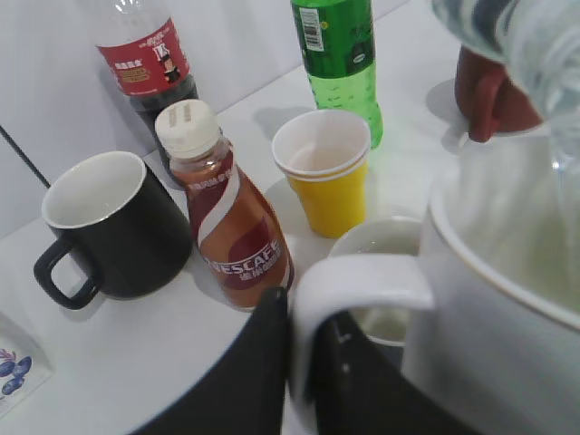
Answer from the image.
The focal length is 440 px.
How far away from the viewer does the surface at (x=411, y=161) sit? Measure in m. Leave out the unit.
0.41
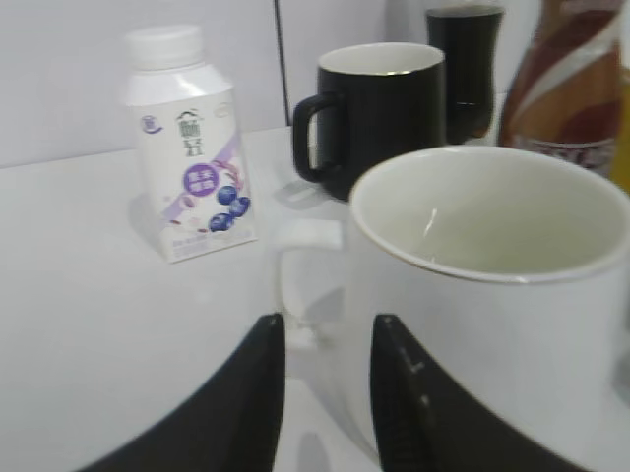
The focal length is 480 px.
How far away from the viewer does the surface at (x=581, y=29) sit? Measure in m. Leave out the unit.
0.21
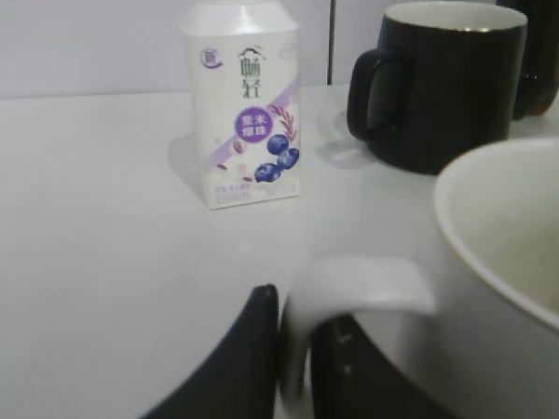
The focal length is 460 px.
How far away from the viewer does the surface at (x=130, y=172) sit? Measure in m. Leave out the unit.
0.29
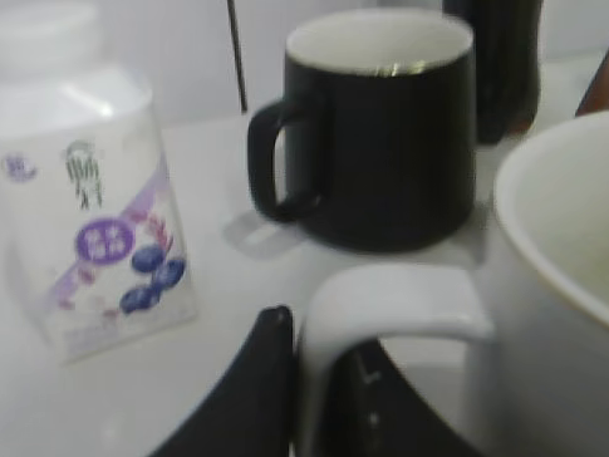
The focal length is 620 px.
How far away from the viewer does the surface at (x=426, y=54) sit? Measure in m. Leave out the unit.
0.28
